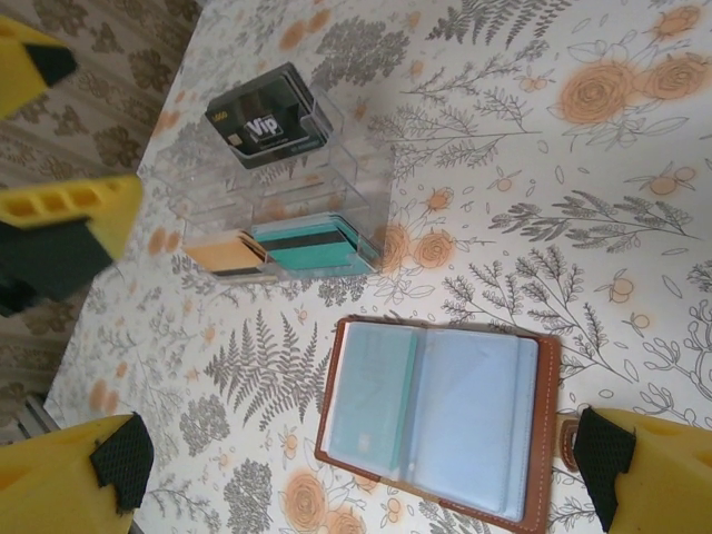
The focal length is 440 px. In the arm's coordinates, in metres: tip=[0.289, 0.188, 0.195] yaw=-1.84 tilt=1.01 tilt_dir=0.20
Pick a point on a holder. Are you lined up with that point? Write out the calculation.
Holder: pixel (439, 427)
Spot straight below the gripper: (563, 444)
Offset right in the picture ≈ -0.067 m
Offset up in the picture ≈ 0.011 m
Picture right, in the arm's axes = (cos(yaw), sin(yaw)) = (cos(-1.84), sin(-1.84)) = (-0.266, -0.964)
Picture up, in the arm's axes = (-sin(yaw), cos(yaw)) = (0.964, -0.266)
Move = offset right * picture right + offset up * picture up = -0.067 * (-0.266, -0.964) + 0.011 * (0.964, -0.266) = (0.028, 0.062) m
New position = tip + move = (0.289, 0.188) + (0.028, 0.062) = (0.317, 0.250) m
Distance to move = sqrt(0.028^2 + 0.062^2) = 0.068 m
Lined up (within 0.02 m)? 0.068 >= 0.02, so no
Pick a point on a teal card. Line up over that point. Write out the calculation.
Teal card: pixel (313, 249)
Spot straight below the gripper: (563, 444)
Offset right in the picture ≈ -0.145 m
Offset up in the picture ≈ 0.142 m
Picture right, in the arm's axes = (cos(yaw), sin(yaw)) = (cos(-1.84), sin(-1.84)) = (-0.266, -0.964)
Picture up, in the arm's axes = (-sin(yaw), cos(yaw)) = (0.964, -0.266)
Move = offset right * picture right + offset up * picture up = -0.145 * (-0.266, -0.964) + 0.142 * (0.964, -0.266) = (0.175, 0.102) m
New position = tip + move = (0.289, 0.188) + (0.175, 0.102) = (0.464, 0.290) m
Distance to move = sqrt(0.175^2 + 0.102^2) = 0.203 m
Lined up before moving (within 0.02 m)? 0.203 >= 0.02, so no
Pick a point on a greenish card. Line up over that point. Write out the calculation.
Greenish card: pixel (367, 411)
Spot straight below the gripper: (563, 444)
Offset right in the picture ≈ -0.118 m
Offset up in the picture ≈ 0.025 m
Picture right, in the arm's axes = (cos(yaw), sin(yaw)) = (cos(-1.84), sin(-1.84)) = (-0.266, -0.964)
Picture up, in the arm's axes = (-sin(yaw), cos(yaw)) = (0.964, -0.266)
Move = offset right * picture right + offset up * picture up = -0.118 * (-0.266, -0.964) + 0.025 * (0.964, -0.266) = (0.055, 0.107) m
New position = tip + move = (0.289, 0.188) + (0.055, 0.107) = (0.344, 0.295) m
Distance to move = sqrt(0.055^2 + 0.107^2) = 0.120 m
Lined up before moving (within 0.02 m)? 0.120 >= 0.02, so no
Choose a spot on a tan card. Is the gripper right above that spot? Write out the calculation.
Tan card: pixel (228, 255)
Spot straight below the gripper: (563, 444)
Offset right in the picture ≈ -0.235 m
Offset up in the picture ≈ 0.159 m
Picture right, in the arm's axes = (cos(yaw), sin(yaw)) = (cos(-1.84), sin(-1.84)) = (-0.266, -0.964)
Picture up, in the arm's axes = (-sin(yaw), cos(yaw)) = (0.964, -0.266)
Move = offset right * picture right + offset up * picture up = -0.235 * (-0.266, -0.964) + 0.159 * (0.964, -0.266) = (0.216, 0.184) m
New position = tip + move = (0.289, 0.188) + (0.216, 0.184) = (0.505, 0.372) m
Distance to move = sqrt(0.216^2 + 0.184^2) = 0.284 m
Lined up (within 0.02 m)? 0.284 >= 0.02, so no
